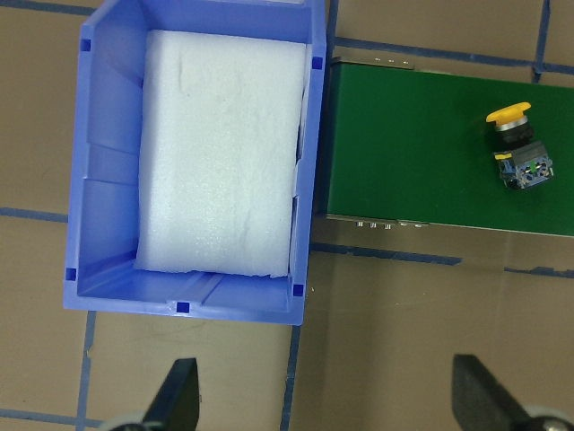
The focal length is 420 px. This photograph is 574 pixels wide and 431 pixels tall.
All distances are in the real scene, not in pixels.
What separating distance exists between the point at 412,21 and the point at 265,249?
31.1cm

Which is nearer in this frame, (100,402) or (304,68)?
(304,68)

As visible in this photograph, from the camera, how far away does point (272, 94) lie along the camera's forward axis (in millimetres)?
449

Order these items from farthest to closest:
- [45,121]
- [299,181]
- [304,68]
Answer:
1. [45,121]
2. [304,68]
3. [299,181]

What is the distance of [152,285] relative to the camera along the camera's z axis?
399 millimetres

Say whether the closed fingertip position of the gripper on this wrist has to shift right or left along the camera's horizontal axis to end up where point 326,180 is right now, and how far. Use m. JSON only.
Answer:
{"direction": "right", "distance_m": 0.024}

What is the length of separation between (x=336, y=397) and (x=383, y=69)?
0.372 meters

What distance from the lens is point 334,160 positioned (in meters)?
0.412

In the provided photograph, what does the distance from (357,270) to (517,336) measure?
0.209 meters

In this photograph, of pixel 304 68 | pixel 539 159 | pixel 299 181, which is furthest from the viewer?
pixel 304 68

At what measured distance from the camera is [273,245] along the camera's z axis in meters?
0.453

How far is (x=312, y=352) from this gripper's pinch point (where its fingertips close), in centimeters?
34.8

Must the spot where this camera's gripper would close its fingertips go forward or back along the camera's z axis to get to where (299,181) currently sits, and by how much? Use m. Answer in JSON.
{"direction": "forward", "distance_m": 0.186}

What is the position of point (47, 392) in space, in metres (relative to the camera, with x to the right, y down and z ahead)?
(-0.286, 0.208, 0.490)

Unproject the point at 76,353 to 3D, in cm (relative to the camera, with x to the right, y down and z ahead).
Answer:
(-25.0, 16.0, 48.8)

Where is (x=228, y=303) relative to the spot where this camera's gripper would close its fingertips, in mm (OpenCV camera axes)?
(-65, 17, 199)

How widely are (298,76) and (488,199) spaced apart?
0.770 feet

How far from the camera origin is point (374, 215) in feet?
1.360

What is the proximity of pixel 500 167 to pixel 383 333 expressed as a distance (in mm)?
226

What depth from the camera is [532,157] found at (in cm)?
40.2

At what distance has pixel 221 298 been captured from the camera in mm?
372

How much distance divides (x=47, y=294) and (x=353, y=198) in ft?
1.215

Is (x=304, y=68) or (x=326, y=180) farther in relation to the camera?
(x=304, y=68)

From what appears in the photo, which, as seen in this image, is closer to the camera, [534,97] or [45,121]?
[534,97]

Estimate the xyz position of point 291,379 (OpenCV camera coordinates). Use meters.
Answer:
(0.002, 0.192, 0.493)

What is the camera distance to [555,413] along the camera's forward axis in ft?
1.647

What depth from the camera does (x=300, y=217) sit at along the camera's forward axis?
0.347m
